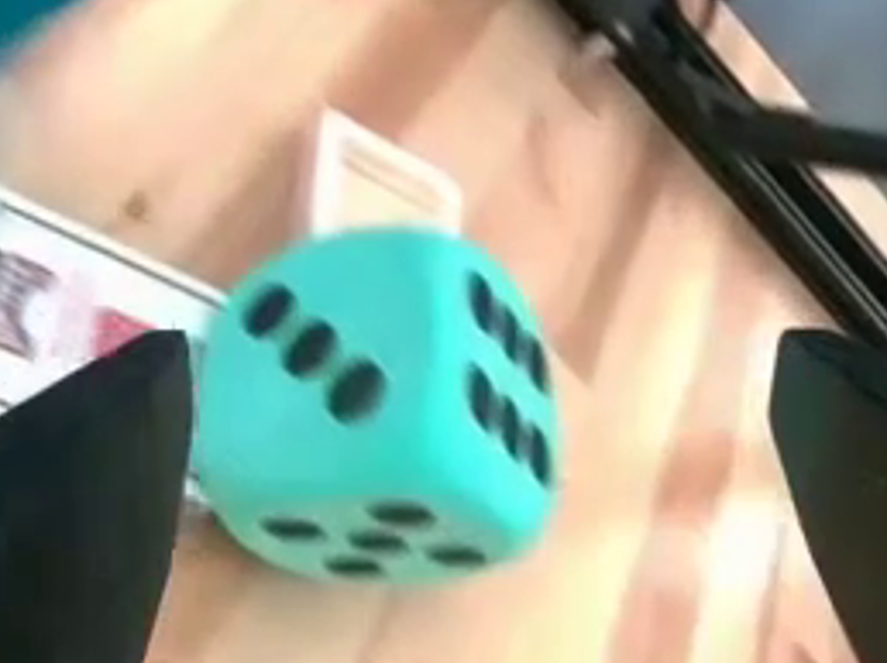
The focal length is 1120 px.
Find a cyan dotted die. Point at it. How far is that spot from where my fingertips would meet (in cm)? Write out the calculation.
Where the fingertips would meet: pixel (502, 383), depth: about 11.0 cm
Cyan dotted die: pixel (379, 420), depth: about 27.7 cm
Ahead = object depth - fingertip depth = 27.7 - 11.0 = 16.7 cm
Right of the fingertips: about -1.5 cm
Down from the fingertips: about 3.9 cm
Distance = sqrt(ahead^2 + right^2 + down^2) = sqrt(16.7^2 + (-1.5)^2 + 3.9^2) = 17.2 cm
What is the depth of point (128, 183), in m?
0.37
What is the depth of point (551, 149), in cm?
54.8
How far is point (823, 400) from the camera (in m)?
0.10
